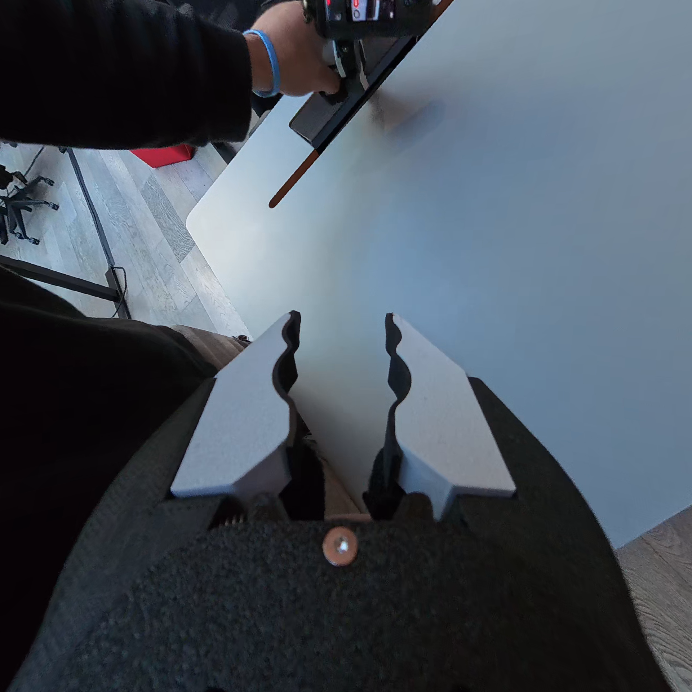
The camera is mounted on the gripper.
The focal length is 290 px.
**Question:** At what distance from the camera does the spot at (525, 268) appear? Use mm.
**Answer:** That's 310 mm.

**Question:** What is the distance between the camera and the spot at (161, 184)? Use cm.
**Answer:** 208.0 cm, roughly.

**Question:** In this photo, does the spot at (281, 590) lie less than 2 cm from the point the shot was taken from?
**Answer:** no

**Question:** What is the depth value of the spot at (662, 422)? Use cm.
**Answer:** Close to 24.3 cm.

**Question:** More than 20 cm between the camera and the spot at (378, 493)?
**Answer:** yes

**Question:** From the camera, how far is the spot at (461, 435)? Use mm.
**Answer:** The camera is 74 mm from the spot at (461, 435).

